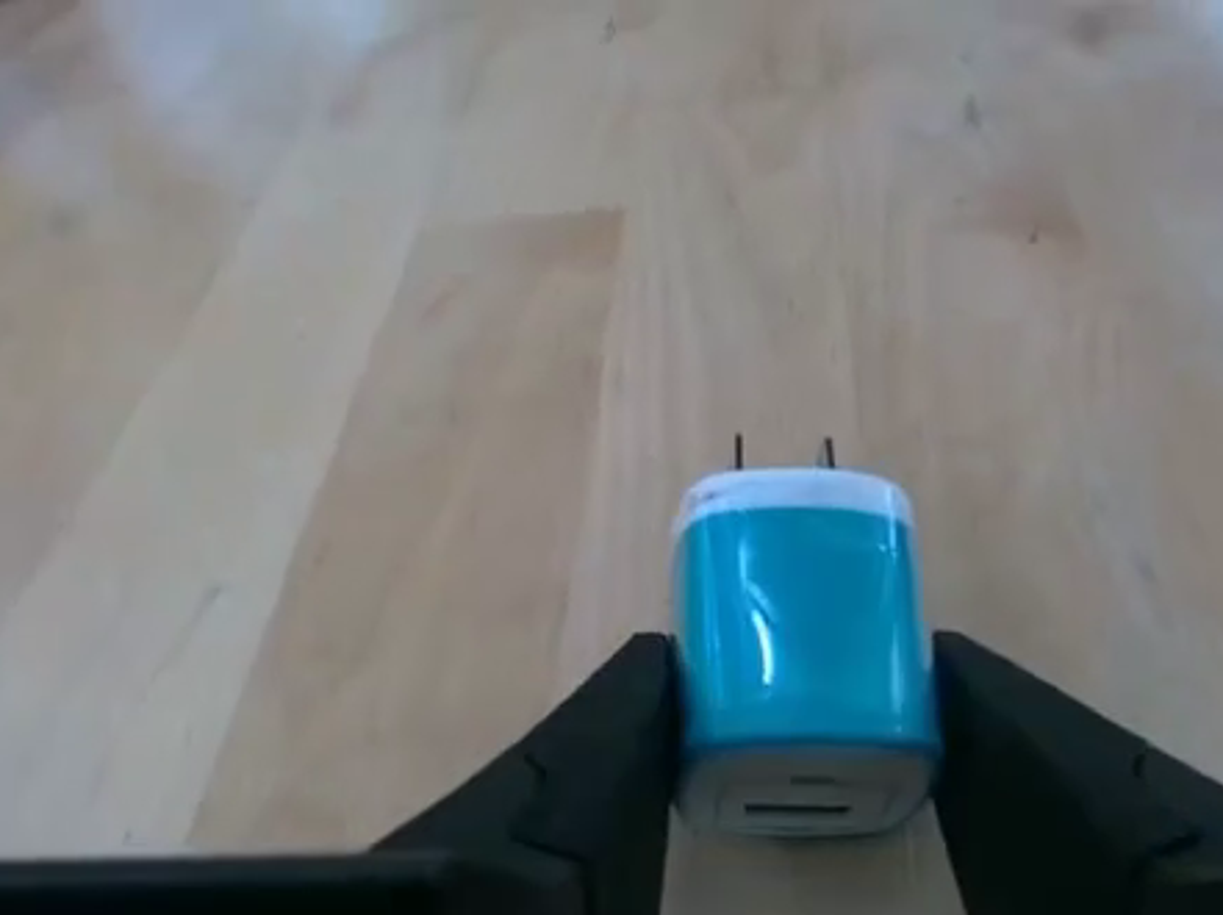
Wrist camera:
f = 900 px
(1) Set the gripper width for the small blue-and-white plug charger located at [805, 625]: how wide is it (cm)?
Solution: Approximately 2.7 cm.
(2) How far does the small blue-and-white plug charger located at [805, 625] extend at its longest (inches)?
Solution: About 1.7 in, I think.
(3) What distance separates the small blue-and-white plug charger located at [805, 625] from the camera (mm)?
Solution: It's 95 mm away.
